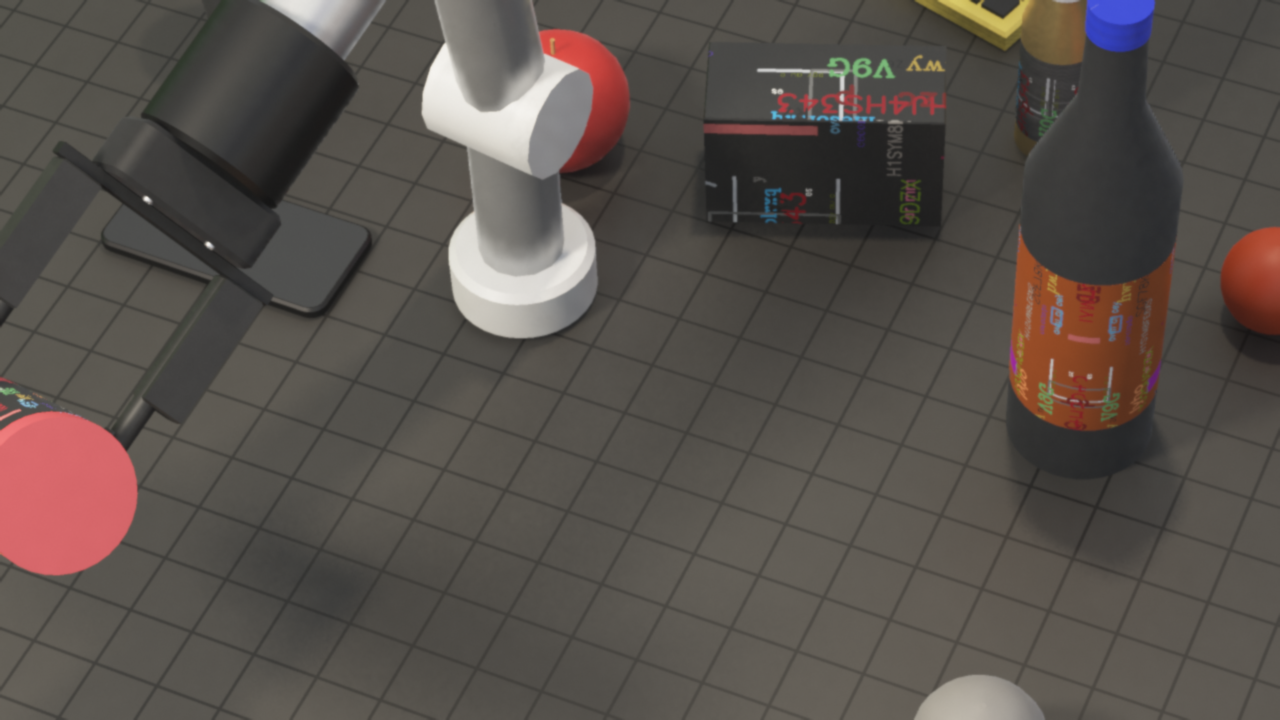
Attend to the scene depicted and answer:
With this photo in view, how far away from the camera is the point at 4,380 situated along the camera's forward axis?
1.45m

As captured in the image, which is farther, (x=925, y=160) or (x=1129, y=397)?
(x=925, y=160)

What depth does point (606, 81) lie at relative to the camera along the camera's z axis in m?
1.83

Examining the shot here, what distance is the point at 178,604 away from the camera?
1.69m

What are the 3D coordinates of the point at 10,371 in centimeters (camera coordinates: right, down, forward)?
(-33.8, 0.6, 179.0)

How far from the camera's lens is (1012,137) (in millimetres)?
1875

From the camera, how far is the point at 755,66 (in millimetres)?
1804

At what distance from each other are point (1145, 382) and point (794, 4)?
38.9 cm

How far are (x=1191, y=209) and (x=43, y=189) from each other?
0.70m

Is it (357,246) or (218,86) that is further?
(357,246)

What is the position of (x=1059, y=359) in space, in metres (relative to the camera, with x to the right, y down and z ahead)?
(0.207, 0.000, 1.650)

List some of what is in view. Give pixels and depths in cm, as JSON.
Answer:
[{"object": "bottle", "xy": [1095, 262], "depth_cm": 159.0}]

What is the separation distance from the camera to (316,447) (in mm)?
1748

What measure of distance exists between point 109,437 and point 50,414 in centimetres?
2.5

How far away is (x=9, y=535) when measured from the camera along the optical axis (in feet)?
4.37

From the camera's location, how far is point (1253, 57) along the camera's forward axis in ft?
6.26

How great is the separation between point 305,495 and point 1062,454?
0.39 m
